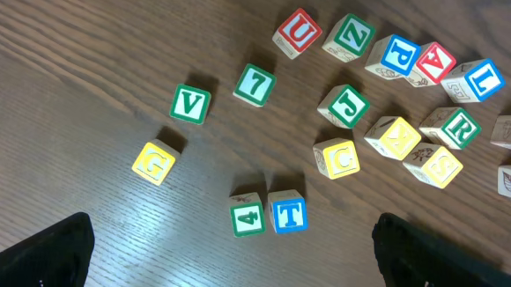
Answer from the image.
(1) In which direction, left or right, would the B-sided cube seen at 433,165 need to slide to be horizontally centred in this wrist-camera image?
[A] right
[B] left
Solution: [B]
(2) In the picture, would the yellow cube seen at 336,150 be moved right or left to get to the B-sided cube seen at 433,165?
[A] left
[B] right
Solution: [B]
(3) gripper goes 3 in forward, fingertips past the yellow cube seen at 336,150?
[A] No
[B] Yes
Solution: [A]
